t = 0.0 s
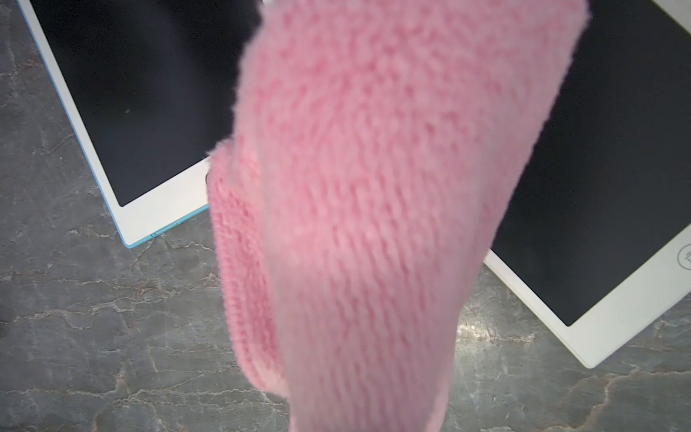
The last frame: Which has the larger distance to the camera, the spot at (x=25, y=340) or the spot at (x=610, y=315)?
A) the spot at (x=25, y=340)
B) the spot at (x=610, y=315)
A
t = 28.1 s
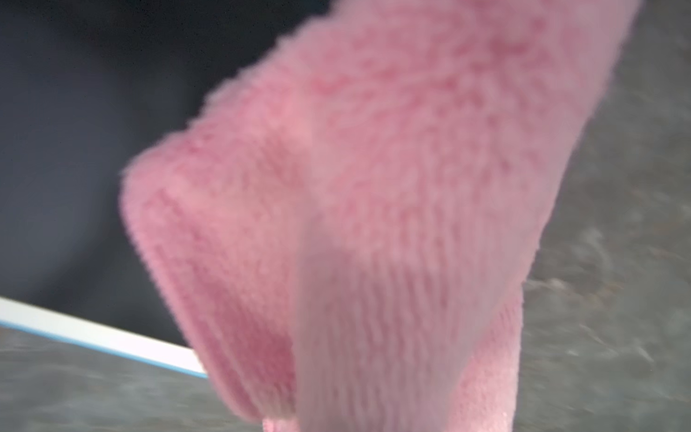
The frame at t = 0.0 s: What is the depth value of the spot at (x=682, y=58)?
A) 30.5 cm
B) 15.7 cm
B
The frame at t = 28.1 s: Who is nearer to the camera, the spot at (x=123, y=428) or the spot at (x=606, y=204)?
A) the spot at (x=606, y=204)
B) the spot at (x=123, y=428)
A
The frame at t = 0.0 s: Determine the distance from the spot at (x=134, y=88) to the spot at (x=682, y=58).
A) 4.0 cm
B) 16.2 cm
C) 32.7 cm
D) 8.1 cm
C
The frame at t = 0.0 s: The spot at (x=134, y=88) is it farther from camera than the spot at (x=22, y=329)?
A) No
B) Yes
A
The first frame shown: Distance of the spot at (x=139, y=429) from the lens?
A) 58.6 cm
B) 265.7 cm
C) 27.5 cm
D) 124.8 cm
C
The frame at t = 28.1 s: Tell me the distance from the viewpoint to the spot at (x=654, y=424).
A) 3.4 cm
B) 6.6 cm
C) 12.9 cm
C
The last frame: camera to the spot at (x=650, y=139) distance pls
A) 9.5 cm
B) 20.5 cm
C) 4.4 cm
A
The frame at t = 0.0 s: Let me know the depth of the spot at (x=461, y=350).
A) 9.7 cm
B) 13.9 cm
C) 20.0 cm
C
